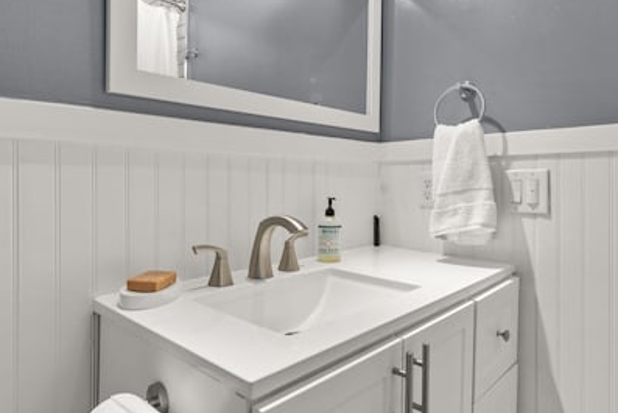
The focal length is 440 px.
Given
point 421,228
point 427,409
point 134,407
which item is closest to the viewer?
point 134,407

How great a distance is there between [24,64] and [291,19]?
2.34 ft

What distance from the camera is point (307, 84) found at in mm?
1308

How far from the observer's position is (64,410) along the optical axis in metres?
0.83

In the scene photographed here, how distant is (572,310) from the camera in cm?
107

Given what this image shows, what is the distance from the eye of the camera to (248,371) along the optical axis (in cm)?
52

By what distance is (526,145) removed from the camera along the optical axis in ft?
3.77

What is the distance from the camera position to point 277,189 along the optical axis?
1.17 metres

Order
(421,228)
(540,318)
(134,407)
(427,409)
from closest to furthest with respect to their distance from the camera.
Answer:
(134,407)
(427,409)
(540,318)
(421,228)

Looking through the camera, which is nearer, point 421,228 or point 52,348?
point 52,348

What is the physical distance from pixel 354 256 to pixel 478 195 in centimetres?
40

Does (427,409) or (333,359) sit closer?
(333,359)

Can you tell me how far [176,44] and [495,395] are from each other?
1093mm

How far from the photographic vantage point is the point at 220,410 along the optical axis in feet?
1.75

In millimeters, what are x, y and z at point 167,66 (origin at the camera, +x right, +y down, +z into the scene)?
(-296, -296, 977)

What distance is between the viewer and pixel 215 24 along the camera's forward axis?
107 cm

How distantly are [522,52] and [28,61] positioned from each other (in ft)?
3.74

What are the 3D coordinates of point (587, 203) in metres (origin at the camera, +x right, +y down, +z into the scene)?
(0.70, -0.01, 1.05)

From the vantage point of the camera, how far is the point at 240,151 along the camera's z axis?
1087mm

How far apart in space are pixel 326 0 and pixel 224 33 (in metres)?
0.45

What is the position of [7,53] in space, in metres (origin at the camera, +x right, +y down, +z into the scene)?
(-0.50, -0.25, 0.79)

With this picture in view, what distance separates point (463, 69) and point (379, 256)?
0.61 metres

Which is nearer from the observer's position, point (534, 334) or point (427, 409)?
point (427, 409)
